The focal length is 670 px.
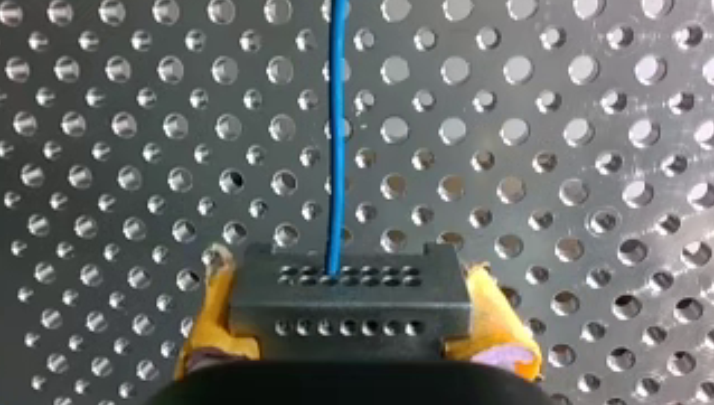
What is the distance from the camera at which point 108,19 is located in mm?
237

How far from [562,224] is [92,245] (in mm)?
177

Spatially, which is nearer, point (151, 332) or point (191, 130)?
point (191, 130)

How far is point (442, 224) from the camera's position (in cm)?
23.9

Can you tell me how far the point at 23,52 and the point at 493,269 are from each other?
0.188 metres

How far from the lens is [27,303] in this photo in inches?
10.79

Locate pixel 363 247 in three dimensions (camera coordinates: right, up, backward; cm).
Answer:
(0.2, -1.6, -24.6)

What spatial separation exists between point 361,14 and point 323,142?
45 millimetres

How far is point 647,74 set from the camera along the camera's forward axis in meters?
0.217

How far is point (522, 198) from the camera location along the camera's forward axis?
23.3 centimetres

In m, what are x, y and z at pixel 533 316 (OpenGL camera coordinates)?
(0.063, -0.041, -0.244)

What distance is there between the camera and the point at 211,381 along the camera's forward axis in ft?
0.269

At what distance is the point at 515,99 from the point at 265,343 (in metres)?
0.142

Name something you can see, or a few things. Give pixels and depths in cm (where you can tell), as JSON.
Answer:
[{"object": "thin blue cable", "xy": [341, 81]}, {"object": "perforated worktop", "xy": [589, 81], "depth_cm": 22.0}]

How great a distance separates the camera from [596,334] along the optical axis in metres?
0.244

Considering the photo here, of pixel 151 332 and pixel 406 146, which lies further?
pixel 151 332

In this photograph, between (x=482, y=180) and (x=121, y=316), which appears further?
(x=121, y=316)

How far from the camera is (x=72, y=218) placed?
260 millimetres
